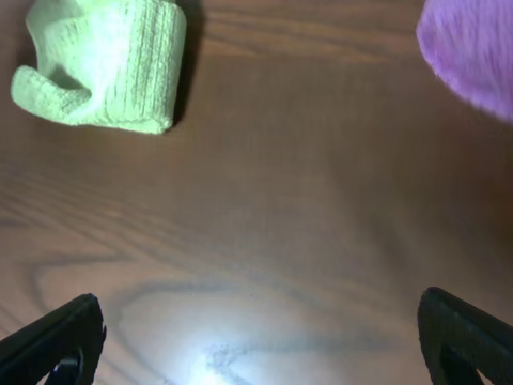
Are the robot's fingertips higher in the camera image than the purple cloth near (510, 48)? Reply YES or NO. NO
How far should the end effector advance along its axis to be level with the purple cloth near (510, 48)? 4 inches
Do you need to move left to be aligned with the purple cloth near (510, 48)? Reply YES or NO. NO
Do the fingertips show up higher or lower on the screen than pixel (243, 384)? higher
